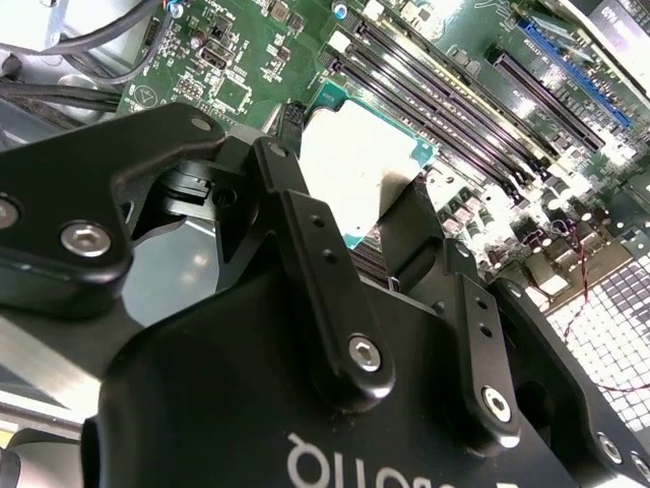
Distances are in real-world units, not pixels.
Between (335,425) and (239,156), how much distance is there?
0.265ft

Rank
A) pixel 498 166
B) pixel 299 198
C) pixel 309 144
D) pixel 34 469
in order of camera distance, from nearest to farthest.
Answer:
pixel 299 198
pixel 309 144
pixel 498 166
pixel 34 469

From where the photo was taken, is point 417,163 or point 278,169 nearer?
point 278,169

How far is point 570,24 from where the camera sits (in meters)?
0.145

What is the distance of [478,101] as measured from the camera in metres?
0.225

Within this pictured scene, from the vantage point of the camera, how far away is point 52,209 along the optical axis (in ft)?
0.210

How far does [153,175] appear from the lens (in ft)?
0.291

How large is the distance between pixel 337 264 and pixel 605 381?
23.6 centimetres

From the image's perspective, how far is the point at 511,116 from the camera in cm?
23.1

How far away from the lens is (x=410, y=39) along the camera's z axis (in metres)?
0.204

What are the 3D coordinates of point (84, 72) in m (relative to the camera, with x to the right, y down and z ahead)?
(-0.132, -0.094, 0.221)

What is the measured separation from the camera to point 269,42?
20.8 centimetres

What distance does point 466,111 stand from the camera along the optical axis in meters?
0.228

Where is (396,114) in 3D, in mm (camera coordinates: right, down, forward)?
(42, -73, 229)

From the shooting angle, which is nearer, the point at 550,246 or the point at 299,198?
the point at 299,198

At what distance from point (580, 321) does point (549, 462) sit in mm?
222

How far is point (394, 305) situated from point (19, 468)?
357mm

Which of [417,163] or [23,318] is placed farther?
[417,163]

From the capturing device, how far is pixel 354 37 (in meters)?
0.200

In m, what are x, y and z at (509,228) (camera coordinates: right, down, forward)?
(0.132, -0.010, 0.285)

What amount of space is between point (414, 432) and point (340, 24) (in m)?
0.191

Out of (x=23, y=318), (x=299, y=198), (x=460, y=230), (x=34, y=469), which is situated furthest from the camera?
(x=34, y=469)

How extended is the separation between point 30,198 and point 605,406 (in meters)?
0.130
